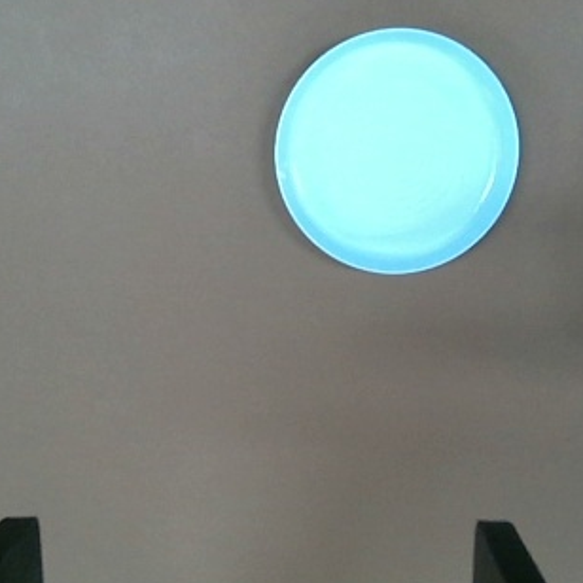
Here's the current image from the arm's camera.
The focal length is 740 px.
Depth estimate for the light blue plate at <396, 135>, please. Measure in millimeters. 566 millimeters, roughly.
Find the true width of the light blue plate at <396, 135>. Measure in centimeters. I'd estimate 18.4 centimeters.
